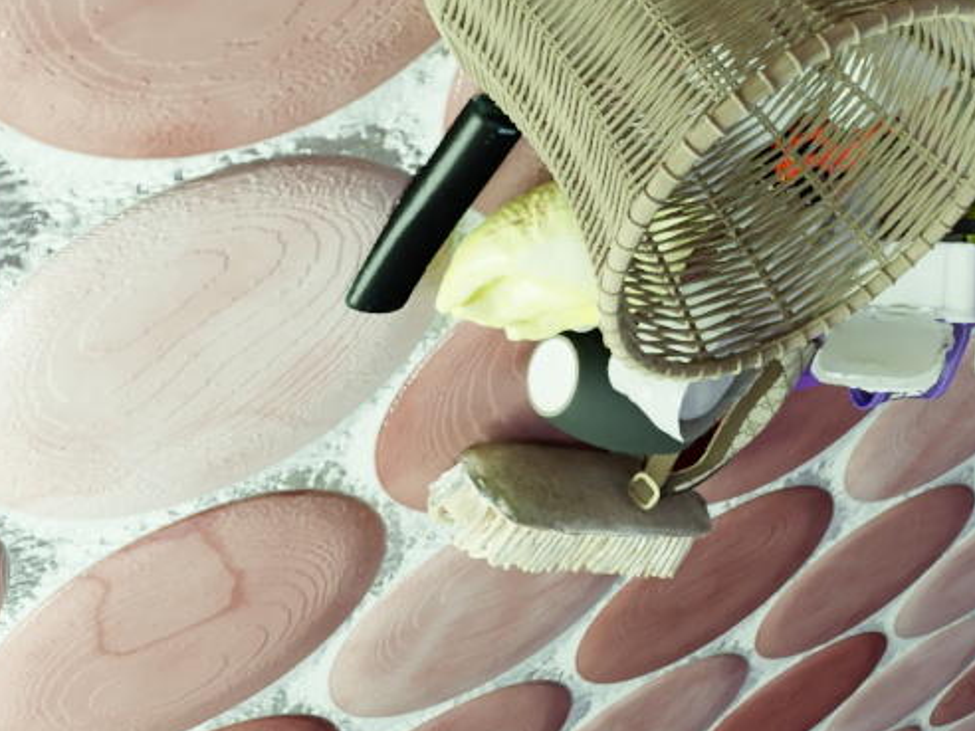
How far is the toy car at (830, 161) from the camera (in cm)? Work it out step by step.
Opposite edges: (756, 171), (887, 123)
Physical size across the line of sight ≈ 8.6 cm
Apparent size = √((887 - 756)² + (171 - 123)²) = 140 px
Focal length ≈ 1820 px
Distance from the camera = focal length · physical size / apparent size = 1820 · 8.6 / 140 = 111.8 cm
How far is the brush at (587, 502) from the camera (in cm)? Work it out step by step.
Opposite edges: (427, 504), (711, 517)
Physical size across the line of sight ≈ 19.6 cm
Apparent size = √((711 - 427)² + (517 - 504)²) = 284 px
Distance from the camera = focal length · physical size / apparent size = 1820 · 19.6 / 284 = 125.6 cm
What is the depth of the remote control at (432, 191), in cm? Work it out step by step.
Opposite edges: (498, 108), (357, 312)
Physical size across the line of sight ≈ 13.1 cm
Apparent size = √((498 - 357)² + (312 - 108)²) = 248 px
Distance from the camera = focal length · physical size / apparent size = 1820 · 13.1 / 248 = 96.1 cm
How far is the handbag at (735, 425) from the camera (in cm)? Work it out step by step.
Opposite edges: (630, 497), (818, 346)
Physical size across the line of sight ≈ 16.5 cm
Apparent size = √((818 - 630)² + (497 - 346)²) = 241 px
Distance from the camera = focal length · physical size / apparent size = 1820 · 16.5 / 241 = 124.6 cm
